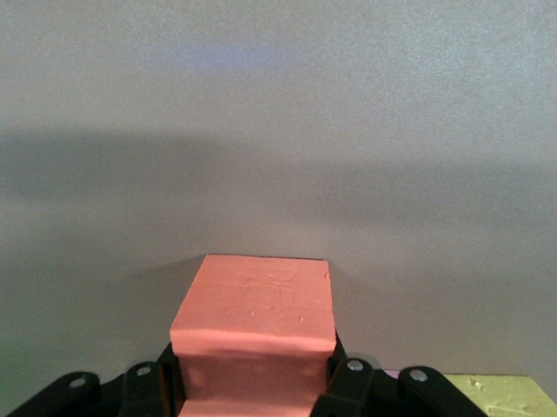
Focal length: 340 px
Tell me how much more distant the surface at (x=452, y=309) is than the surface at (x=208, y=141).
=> Depth difference is 2.5 cm.
